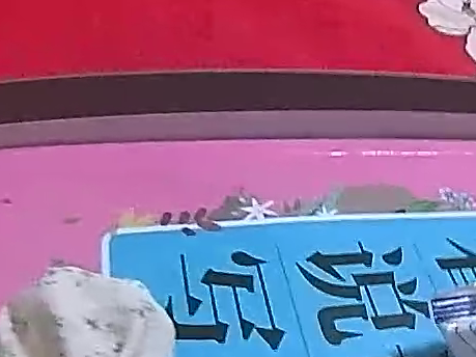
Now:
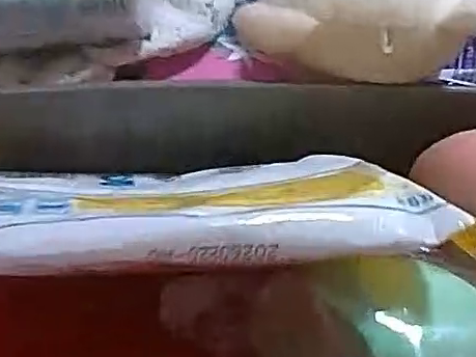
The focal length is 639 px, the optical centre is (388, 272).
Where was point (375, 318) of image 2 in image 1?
out of view
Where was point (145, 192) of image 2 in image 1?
out of view
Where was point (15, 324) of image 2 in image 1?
out of view
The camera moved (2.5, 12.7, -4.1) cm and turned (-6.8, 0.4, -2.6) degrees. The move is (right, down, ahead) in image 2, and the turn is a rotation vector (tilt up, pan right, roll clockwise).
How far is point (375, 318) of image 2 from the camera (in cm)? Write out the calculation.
Same point in image 1: out of view, so can't triangulate
Depth ≈ 12.8 cm
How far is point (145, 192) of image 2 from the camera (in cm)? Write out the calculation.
Same point in image 1: out of view, so can't triangulate
Depth ≈ 11.5 cm
